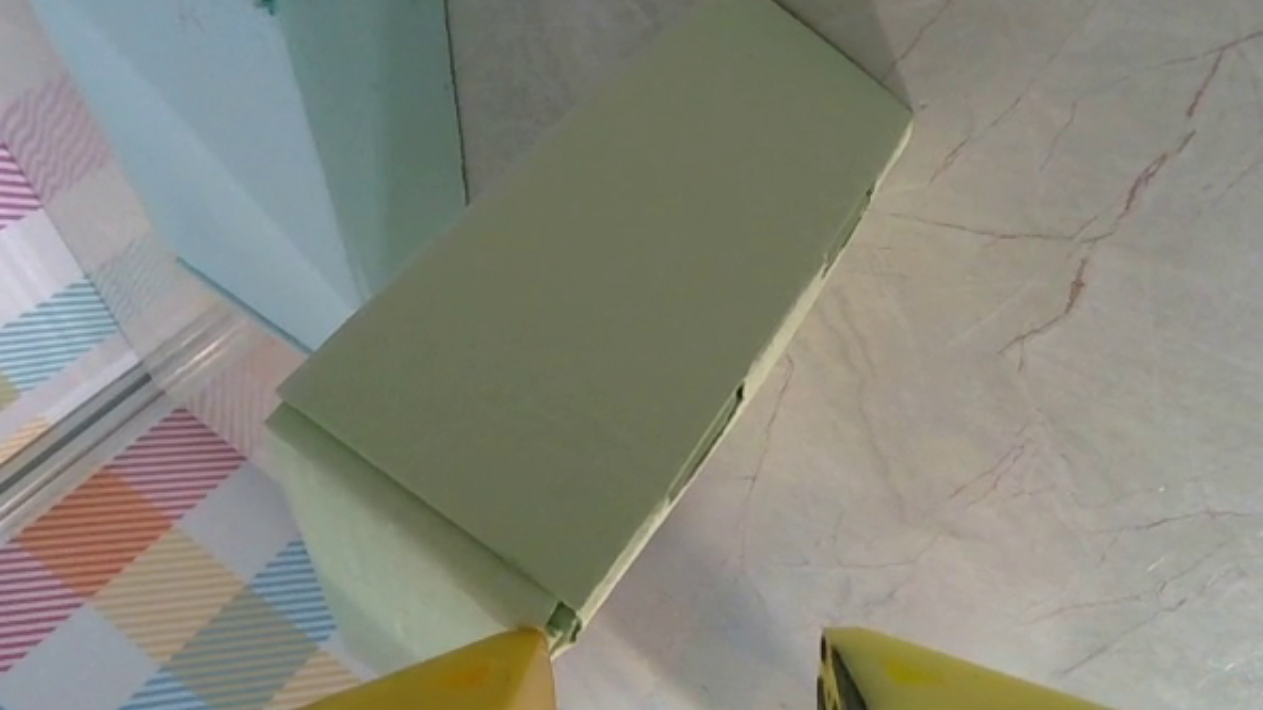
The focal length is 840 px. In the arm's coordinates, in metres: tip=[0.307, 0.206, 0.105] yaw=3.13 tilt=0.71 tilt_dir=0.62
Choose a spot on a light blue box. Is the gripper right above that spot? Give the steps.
Light blue box: at (240, 1)
Where the gripper would land: (996, 213)
Offset right in the image ≈ -0.134 m
Offset up in the image ≈ 0.021 m
Image right, in the arm's axes = (cos(yaw), sin(yaw)) = (cos(3.13), sin(3.13)) = (-1.000, 0.012)
Image up, in the arm's axes = (-sin(yaw), cos(yaw)) = (-0.012, -1.000)
Move = offset right × image right + offset up × image up = -0.134 × (-1.000, 0.012) + 0.021 × (-0.012, -1.000) = (0.134, -0.023) m
New position = tip + move = (0.307, 0.206) + (0.134, -0.023) = (0.441, 0.183) m
Length of the move = √(0.134² + (-0.023)²) = 0.136 m
Lined up (within 0.02 m)? 0.136 ≥ 0.02, so no
